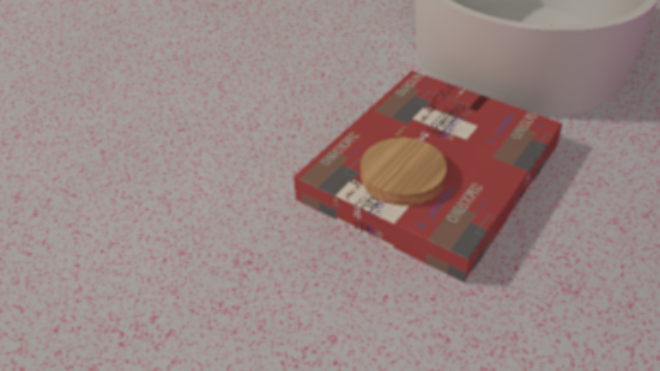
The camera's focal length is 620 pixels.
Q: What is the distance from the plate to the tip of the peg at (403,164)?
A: about 0.6 centimeters
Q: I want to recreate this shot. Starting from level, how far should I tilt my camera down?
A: about 43°
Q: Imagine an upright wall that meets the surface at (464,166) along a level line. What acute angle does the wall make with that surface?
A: about 90°
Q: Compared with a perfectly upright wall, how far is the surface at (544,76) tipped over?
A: about 3°
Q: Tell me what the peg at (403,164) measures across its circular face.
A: about 3.6 centimeters
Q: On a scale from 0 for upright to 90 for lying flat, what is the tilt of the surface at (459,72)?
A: about 4°
